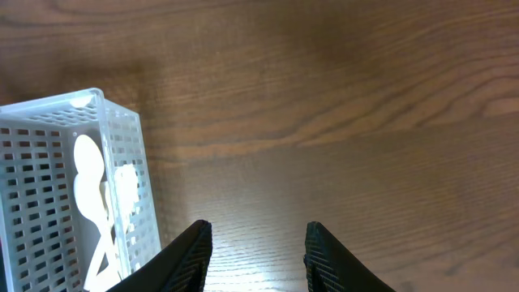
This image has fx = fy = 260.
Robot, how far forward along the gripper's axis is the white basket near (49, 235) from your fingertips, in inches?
about 6.2 in
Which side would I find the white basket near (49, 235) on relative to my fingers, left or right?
left
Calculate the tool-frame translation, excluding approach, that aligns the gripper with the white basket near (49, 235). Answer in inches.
left 9.5 in, then down 5.9 in
